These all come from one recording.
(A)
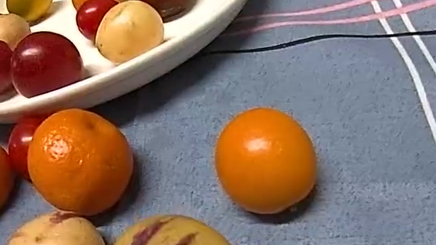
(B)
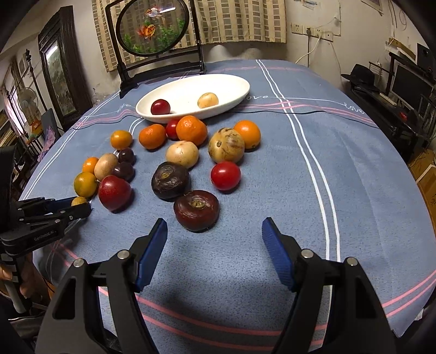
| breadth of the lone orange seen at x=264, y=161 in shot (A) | 3.6 cm |
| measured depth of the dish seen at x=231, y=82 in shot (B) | 36.8 cm |
